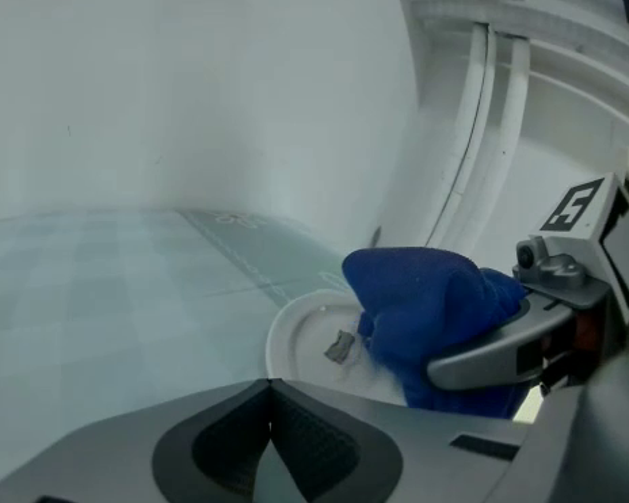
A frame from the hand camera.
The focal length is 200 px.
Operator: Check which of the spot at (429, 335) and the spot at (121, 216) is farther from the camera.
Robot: The spot at (121, 216)
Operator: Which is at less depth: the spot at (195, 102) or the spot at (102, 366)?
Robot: The spot at (102, 366)
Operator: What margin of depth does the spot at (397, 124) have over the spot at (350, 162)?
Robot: 13.6 cm
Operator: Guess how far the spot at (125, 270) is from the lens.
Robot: 17.3 cm
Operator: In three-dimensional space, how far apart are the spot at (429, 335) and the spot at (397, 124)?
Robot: 111.5 cm
